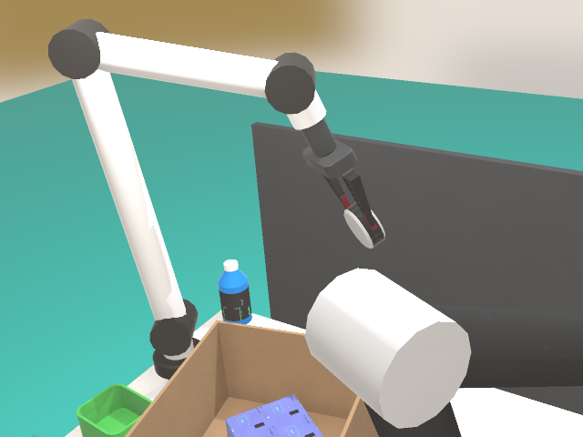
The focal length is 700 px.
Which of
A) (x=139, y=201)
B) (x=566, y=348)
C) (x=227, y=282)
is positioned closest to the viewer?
(x=566, y=348)

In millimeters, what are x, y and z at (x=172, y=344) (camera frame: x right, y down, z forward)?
(-225, 239, 1349)

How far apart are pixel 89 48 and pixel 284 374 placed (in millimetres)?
631

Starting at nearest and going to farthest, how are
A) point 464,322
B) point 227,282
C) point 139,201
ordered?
point 464,322, point 139,201, point 227,282

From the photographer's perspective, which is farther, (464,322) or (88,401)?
(88,401)

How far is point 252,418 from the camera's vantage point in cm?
117.6

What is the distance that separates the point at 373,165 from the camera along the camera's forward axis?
1.440m

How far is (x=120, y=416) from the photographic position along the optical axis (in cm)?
129.5

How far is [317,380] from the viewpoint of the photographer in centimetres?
122.4

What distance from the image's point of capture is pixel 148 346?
269.2 centimetres

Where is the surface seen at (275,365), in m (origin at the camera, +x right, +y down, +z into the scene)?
(-0.028, 0.259, 1.243)

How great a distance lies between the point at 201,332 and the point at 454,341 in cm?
98.7

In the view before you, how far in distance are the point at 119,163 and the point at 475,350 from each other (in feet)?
2.482

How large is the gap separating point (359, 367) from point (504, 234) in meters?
0.832

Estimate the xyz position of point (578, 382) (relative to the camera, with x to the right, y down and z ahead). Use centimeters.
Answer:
(30.8, 17.6, 74.0)

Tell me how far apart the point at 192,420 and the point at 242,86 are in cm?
55.8

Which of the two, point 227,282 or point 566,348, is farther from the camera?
point 227,282

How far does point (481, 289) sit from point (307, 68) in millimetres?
614

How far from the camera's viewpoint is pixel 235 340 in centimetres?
125.0

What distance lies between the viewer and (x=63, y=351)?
2.703m

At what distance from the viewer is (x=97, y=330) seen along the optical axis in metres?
2.817

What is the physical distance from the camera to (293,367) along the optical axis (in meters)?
1.230
